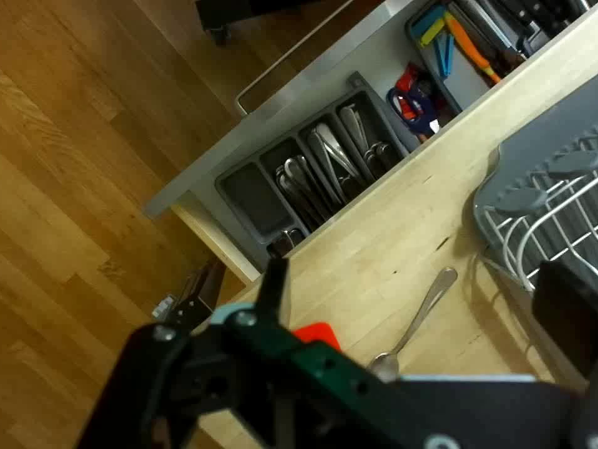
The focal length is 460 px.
Estimate the distance between the camera and the point at (87, 149). Use a full sentence.
From where the picture was taken, the point at (87, 149) is about 136.5 cm away.
Now find how far the point at (503, 103) is from the point at (327, 404). Use a full sentence.
The point at (503, 103) lies at a distance from the point at (327, 404) of about 50.5 cm.
The point at (12, 334) is further than the point at (327, 404) by how much? Use a full sentence.
Taking the point at (327, 404) as the reference, the point at (12, 334) is farther away by 141.9 cm.
Is distance camera to the point at (351, 286) smaller than 30 cm? Reply YES or NO.
NO
